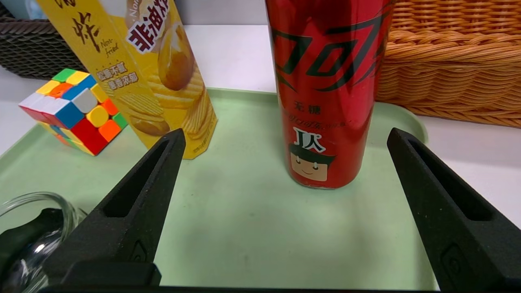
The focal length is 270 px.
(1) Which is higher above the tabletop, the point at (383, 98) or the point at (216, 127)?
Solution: The point at (383, 98) is higher.
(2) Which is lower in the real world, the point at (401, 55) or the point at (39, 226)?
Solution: It's the point at (39, 226).
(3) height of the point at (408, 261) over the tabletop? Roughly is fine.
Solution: It's 0 millimetres up.
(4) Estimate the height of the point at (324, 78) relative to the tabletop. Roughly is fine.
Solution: Its height is 108 millimetres.
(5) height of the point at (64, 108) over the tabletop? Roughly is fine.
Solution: It's 59 millimetres up.
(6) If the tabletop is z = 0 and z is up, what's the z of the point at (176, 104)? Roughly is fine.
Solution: It's 65 millimetres up.
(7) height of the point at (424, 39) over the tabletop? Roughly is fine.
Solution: It's 90 millimetres up.
